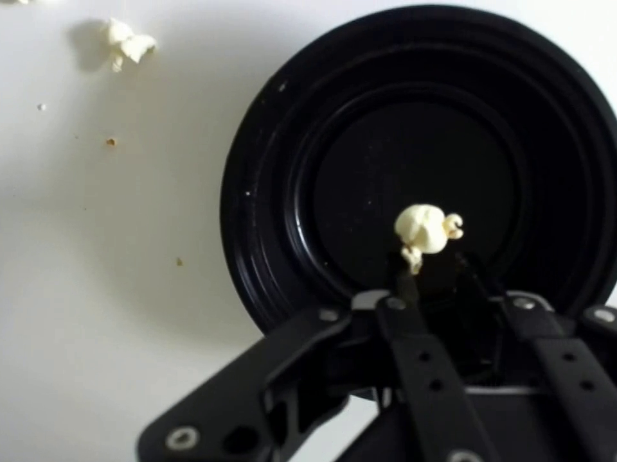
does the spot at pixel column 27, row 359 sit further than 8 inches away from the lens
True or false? true
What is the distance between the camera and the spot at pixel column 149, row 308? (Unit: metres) 0.290 metres from the camera.
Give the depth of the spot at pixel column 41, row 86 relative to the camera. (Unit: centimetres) 26.1 centimetres or so.
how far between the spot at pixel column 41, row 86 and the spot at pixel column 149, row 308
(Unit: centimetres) That's roughly 13.4 centimetres.
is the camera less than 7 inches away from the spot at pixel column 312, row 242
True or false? false
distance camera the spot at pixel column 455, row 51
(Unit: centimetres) Roughly 19.4 centimetres.
